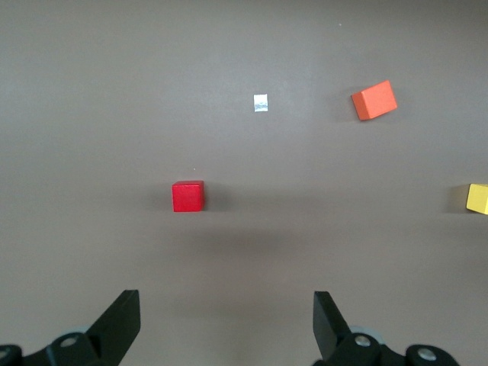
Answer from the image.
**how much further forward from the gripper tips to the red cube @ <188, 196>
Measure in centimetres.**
35.1 centimetres.

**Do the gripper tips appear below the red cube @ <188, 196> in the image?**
Yes.

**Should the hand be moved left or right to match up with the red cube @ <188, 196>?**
Left.

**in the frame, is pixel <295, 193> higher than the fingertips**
Yes.

